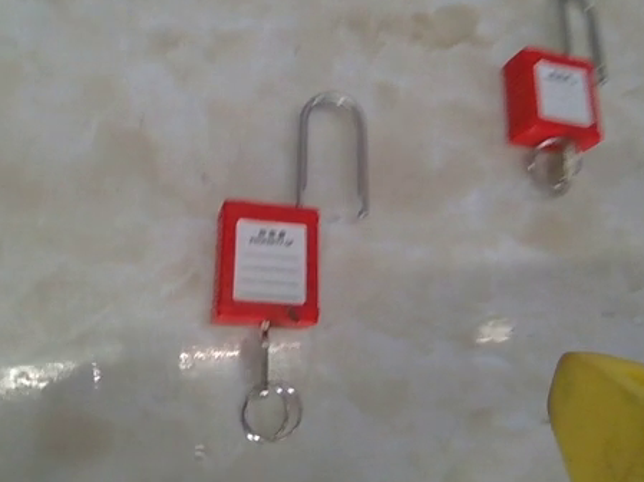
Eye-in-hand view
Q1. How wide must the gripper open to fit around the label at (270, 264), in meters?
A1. roughly 0.027 meters

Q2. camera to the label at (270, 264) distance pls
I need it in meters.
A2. roughly 0.212 meters

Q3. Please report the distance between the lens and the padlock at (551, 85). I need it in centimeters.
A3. roughly 27.0 centimeters

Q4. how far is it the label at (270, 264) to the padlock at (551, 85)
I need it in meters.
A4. roughly 0.166 meters

